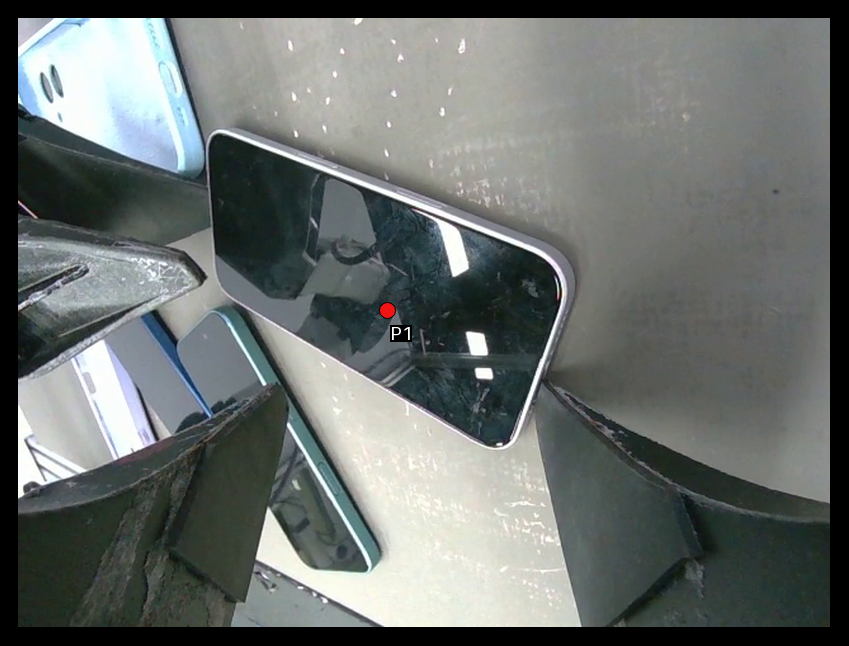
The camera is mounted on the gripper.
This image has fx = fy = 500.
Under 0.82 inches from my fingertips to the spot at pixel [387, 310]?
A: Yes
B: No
B
